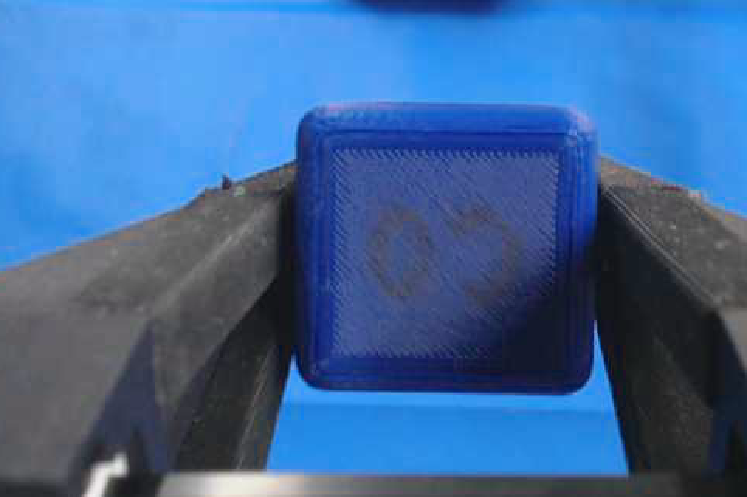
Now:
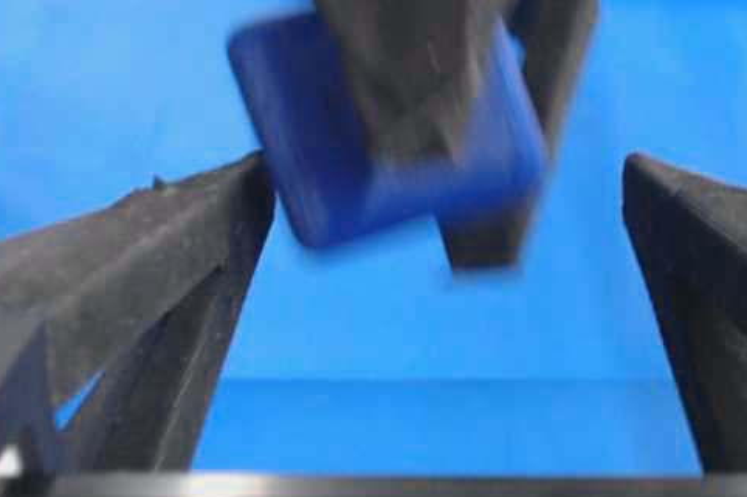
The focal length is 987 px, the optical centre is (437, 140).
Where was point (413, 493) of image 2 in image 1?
on the gripper
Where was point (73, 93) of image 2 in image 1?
[153, 110]
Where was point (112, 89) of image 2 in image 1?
[191, 105]
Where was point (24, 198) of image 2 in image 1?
[105, 215]
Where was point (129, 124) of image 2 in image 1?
[208, 141]
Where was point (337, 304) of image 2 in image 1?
hidden
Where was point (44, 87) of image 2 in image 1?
[124, 103]
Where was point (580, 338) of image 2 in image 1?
hidden
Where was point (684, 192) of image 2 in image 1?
on the gripper
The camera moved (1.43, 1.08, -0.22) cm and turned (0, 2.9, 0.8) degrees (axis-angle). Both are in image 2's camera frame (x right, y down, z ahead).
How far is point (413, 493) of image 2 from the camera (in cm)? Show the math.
In image 1: it moves with the camera, so can't triangulate
Depth by eye: about 6.8 cm
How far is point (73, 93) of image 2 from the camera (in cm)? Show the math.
In image 1: (153, 110)
Lens distortion: small
With the camera's turn undone = (153, 110) rotated by (0, -2.9, -0.8) degrees = (98, 114)
Disparity in x = 98 - 73 = 25 px
Pixels from centre = 98 - 437 = -339 px
Depth = (focal length * move right - pixels from centre * move ahead) / disparity = (987 * 1.43 - (-339) * (-0.22)) / 25 = (1411.41 - 74.58) / 25 = 1336.83 / 25 = 53.5 cm
